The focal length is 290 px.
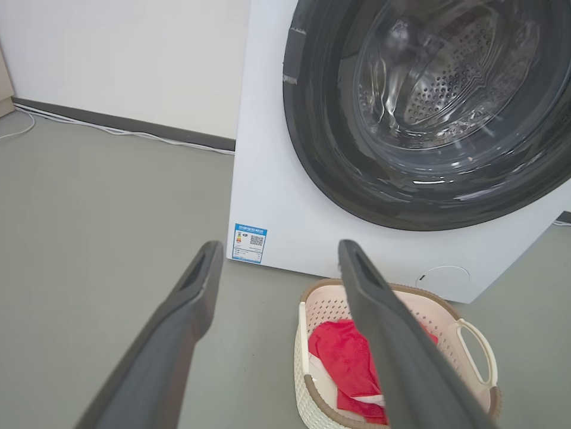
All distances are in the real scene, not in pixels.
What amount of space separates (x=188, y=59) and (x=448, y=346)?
1.079 metres

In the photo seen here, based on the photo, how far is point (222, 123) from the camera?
1.095 metres

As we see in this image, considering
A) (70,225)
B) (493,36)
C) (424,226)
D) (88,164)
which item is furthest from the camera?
(88,164)

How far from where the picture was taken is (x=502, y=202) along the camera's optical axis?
0.494 m

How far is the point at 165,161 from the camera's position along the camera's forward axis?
0.983m

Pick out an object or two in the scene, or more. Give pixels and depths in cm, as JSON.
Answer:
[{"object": "basket", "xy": [322, 295], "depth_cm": 52.7}]

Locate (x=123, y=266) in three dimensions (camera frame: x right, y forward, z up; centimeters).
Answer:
(-36.7, 65.3, -11.6)

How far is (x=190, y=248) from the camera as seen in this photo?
0.722m

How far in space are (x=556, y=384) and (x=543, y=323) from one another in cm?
16.1

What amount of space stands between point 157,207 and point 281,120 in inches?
20.43

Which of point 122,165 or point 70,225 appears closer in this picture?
point 70,225

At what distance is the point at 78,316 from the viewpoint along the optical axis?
552 millimetres

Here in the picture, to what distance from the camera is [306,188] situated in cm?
53.4

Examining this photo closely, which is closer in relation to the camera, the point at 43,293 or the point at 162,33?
the point at 43,293

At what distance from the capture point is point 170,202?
0.831 meters

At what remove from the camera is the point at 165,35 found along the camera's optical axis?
91.9 cm

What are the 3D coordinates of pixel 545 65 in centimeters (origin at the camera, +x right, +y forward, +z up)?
(37.3, 39.4, 21.2)

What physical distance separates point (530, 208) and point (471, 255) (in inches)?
5.64
